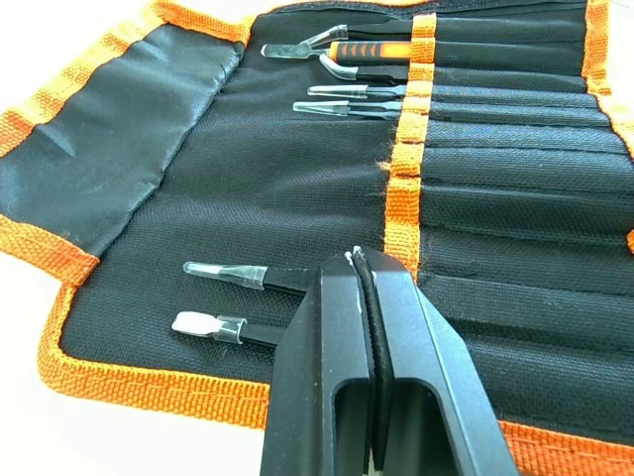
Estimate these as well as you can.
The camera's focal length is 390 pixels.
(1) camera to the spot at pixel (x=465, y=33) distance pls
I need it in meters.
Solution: 0.174m
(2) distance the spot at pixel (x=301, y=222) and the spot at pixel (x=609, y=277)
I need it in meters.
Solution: 0.085m
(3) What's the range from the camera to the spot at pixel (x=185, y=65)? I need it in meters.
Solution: 0.182m
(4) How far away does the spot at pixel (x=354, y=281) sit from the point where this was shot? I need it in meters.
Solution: 0.077m
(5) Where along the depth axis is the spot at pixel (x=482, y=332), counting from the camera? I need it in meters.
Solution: 0.094m
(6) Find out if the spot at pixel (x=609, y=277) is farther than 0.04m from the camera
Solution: Yes
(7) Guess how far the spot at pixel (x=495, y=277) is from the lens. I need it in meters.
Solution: 0.102m
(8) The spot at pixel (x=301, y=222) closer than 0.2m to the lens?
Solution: Yes
